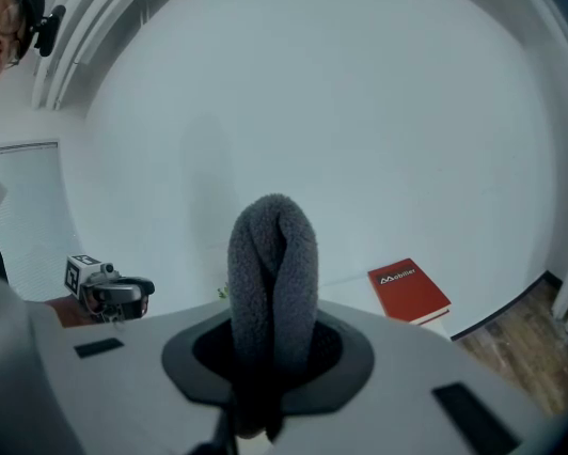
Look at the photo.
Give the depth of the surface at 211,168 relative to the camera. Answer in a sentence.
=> The camera depth at the surface at 211,168 is 58.0cm.
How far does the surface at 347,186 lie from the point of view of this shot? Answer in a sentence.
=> The surface at 347,186 appears at a camera distance of 51.1cm.
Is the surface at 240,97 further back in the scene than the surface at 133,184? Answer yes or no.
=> no
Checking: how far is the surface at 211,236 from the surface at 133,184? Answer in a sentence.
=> The surface at 133,184 lies at a distance from the surface at 211,236 of about 62.3cm.
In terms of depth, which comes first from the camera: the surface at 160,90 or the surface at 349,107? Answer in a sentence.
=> Of the surface at 160,90 and the surface at 349,107, nearest the camera position is the surface at 349,107.
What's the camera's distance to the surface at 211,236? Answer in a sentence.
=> The surface at 211,236 has a depth from the camera of 68.7cm.
